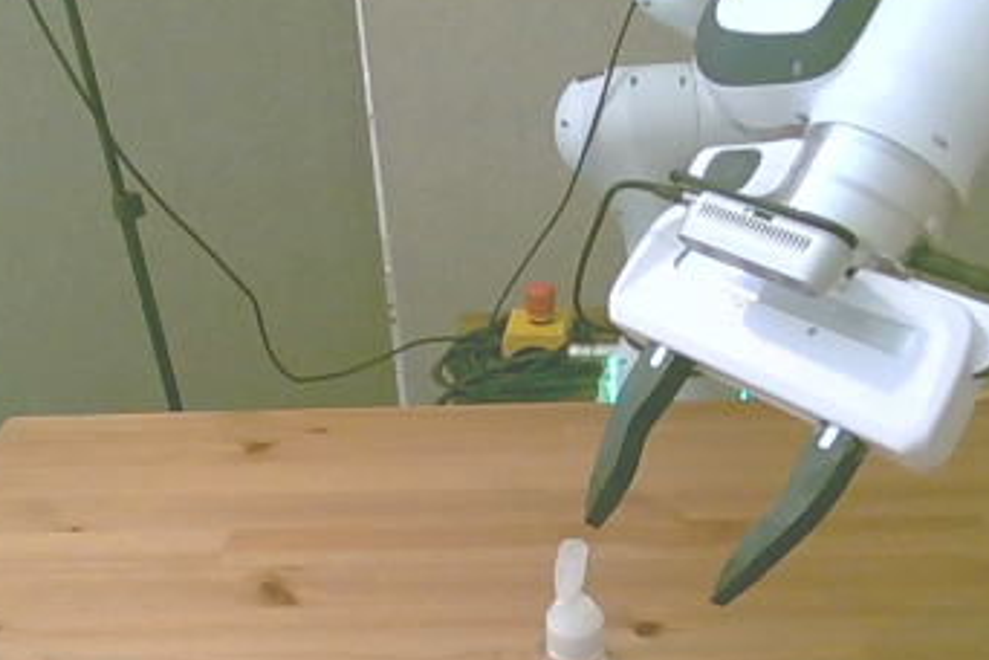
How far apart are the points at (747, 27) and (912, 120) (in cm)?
10.4
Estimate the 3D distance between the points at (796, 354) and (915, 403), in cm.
6.4
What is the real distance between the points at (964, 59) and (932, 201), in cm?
6.4
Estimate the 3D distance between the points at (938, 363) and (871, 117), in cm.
12.2
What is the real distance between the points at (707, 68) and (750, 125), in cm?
4.0
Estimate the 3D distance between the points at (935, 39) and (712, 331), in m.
0.167
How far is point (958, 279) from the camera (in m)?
0.527
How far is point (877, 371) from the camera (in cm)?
52.3
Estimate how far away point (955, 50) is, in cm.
52.2
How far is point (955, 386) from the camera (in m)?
0.502
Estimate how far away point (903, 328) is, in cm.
52.4
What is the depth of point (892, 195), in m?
0.527
